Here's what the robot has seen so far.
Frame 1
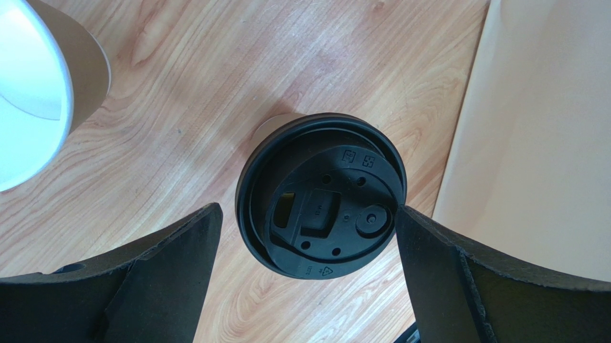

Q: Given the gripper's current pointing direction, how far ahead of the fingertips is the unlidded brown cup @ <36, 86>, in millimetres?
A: roughly 75 millimetres
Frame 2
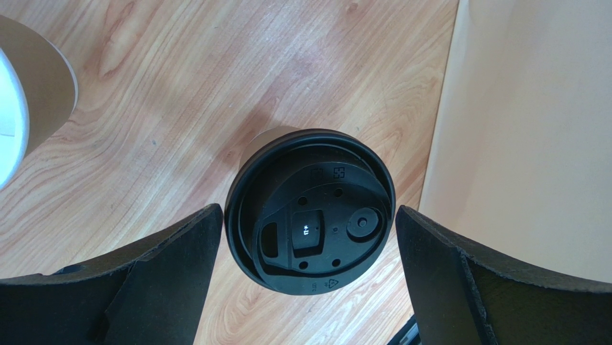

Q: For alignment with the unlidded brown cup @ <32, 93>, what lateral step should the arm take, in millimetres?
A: left 104 millimetres
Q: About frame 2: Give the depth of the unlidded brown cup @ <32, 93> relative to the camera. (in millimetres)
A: roughly 115 millimetres
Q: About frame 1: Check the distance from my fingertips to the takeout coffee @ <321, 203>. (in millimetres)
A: roughly 16 millimetres
